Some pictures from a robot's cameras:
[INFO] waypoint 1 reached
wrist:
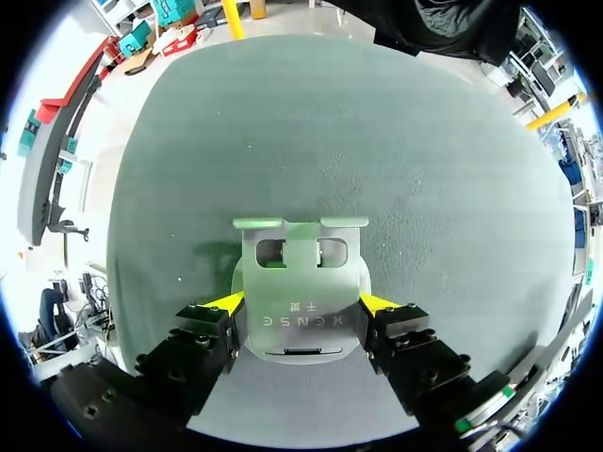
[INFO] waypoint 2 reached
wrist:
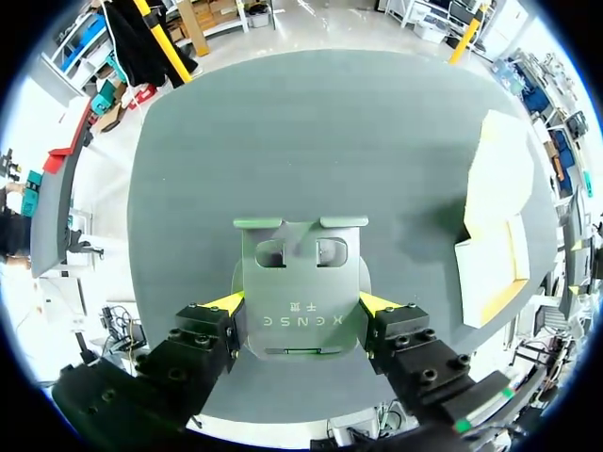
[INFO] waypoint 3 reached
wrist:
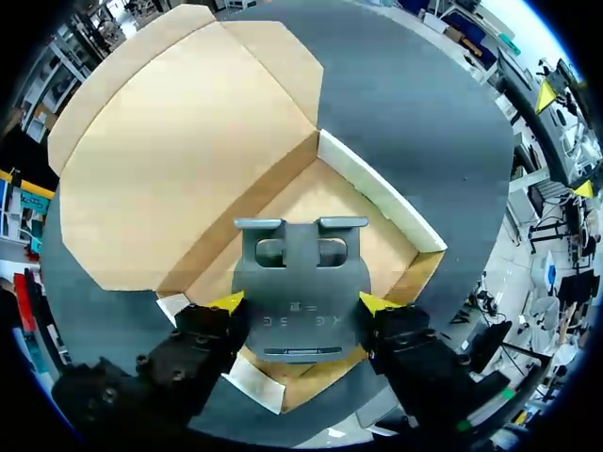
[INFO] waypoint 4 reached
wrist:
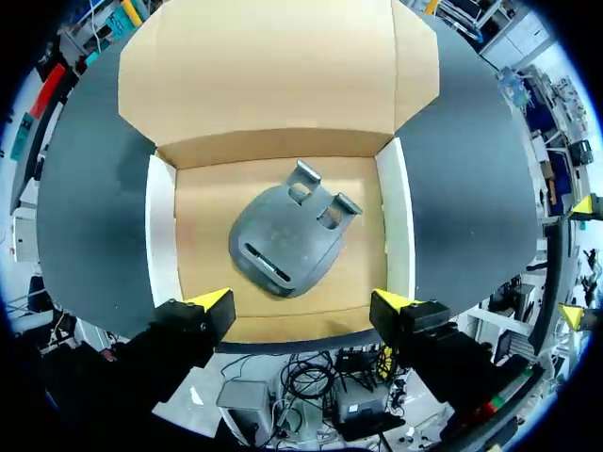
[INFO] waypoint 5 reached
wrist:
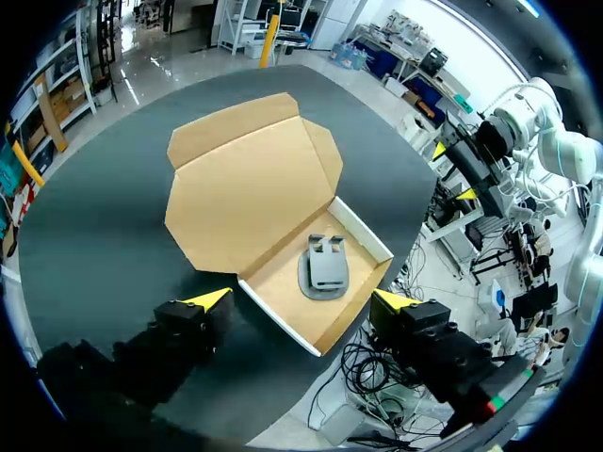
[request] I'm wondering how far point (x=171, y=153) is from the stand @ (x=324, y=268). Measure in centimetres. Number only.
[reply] 24.1
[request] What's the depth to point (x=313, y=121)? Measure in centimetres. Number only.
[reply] 44.9
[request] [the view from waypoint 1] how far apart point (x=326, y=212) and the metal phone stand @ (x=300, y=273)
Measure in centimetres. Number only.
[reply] 4.9
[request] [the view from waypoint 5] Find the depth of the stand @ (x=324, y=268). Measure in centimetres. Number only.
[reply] 27.6
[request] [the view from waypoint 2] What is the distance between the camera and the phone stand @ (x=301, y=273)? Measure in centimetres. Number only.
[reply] 9.3
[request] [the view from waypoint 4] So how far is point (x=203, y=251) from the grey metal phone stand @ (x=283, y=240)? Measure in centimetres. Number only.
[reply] 7.3
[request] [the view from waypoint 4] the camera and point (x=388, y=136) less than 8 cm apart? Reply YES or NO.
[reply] NO.
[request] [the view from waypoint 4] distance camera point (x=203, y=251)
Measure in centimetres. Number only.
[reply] 15.2
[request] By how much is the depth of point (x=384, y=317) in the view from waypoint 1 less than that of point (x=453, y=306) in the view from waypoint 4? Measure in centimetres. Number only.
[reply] 9.9
